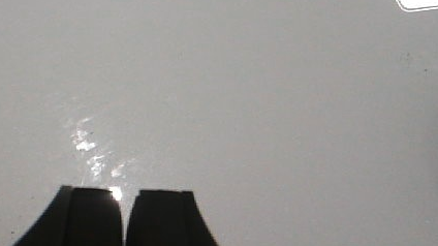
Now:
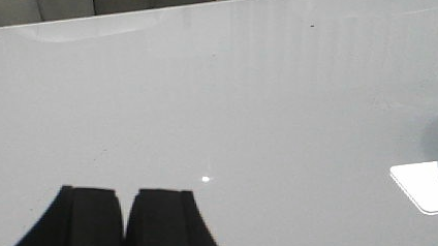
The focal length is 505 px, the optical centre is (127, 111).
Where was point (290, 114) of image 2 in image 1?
[311, 76]
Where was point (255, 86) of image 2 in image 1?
[270, 21]
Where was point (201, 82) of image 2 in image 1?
[205, 9]
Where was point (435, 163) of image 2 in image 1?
out of view
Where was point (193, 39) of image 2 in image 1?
out of view
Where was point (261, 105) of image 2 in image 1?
[277, 59]
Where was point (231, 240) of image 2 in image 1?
out of view
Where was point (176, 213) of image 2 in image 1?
on the gripper
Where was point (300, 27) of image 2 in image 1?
out of view
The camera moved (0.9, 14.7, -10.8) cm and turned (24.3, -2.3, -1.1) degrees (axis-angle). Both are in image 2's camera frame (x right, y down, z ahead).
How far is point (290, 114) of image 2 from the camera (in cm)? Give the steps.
Match in image 1: (311, 76)
Lens distortion: small
Corrected for the turn = (311, 76) rotated by (-24.3, 2.3, 1.1) degrees = (346, 304)
Shift in y = 304 - 114 = 190 px
Pixels from centre = 304 - 111 = 193 px
Depth = (focal length × move down - pixels from centre × move ahead) / shift = (505 × 14.7 - 193 × (-10.8)) / 190 = (7423.5 - (-2084.4)) / 190 = 9507.9 / 190 = 50.0 cm
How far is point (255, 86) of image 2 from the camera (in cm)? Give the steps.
Match in image 1: (270, 21)
Lens distortion: small
Corrected for the turn = (270, 21) rotated by (-24.3, 2.3, 1.1) degrees = (295, 242)
Shift in y = 242 - 86 = 156 px
Pixels from centre = 242 - 111 = 131 px
Depth = (focal length × move down - pixels from centre × move ahead) / shift = (505 × 14.7 - 131 × (-10.8)) / 156 = (7423.5 - (-1414.8)) / 156 = 8838.3 / 156 = 56.7 cm
